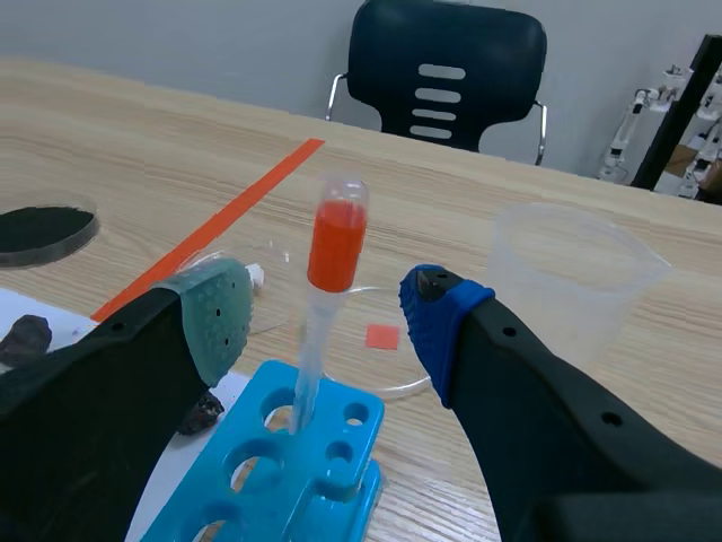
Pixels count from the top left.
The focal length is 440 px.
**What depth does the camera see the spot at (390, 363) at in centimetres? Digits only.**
27.1

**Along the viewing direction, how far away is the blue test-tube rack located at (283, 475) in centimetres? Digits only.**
13.8

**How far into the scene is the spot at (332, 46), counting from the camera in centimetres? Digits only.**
116.4

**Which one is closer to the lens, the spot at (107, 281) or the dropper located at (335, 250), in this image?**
dropper located at (335, 250)

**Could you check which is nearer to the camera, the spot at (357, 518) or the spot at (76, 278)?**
spot at (357, 518)

